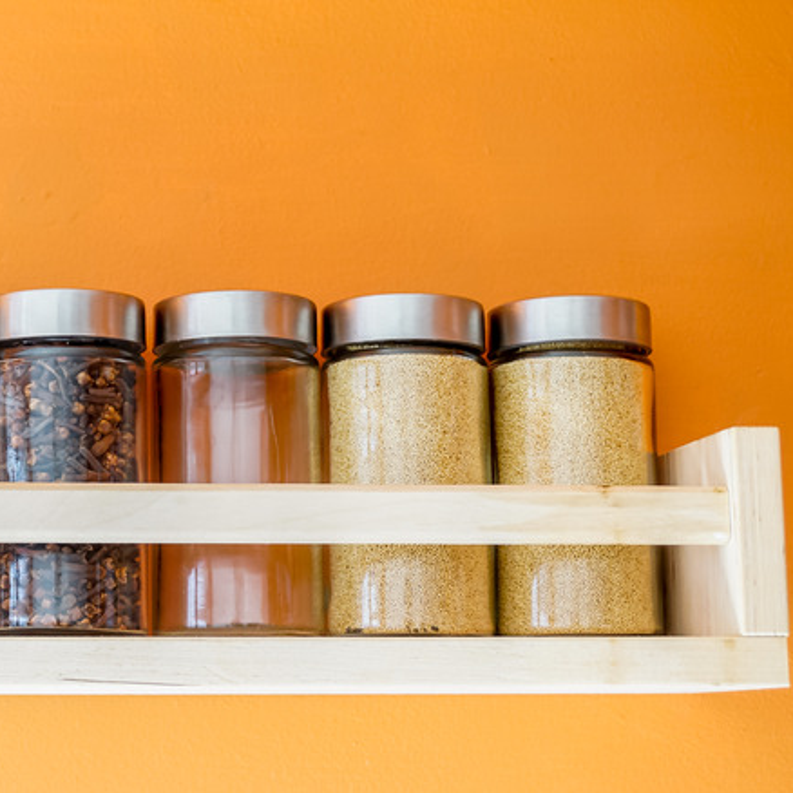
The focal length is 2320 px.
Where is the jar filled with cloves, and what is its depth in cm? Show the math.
Location: (64, 439)
Opposite edges: (60, 630), (64, 290)
Apparent span = sqrt((64 - 60)**2 + (630 - 290)**2) = 340 px
True span ~ 11.1 cm
Distance = focal length * true span / apparent span = 2320 * 11.1 / 340 = 75.7 cm
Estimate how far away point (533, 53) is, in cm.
88.4
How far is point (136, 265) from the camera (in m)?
0.863
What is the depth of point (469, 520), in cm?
72.8
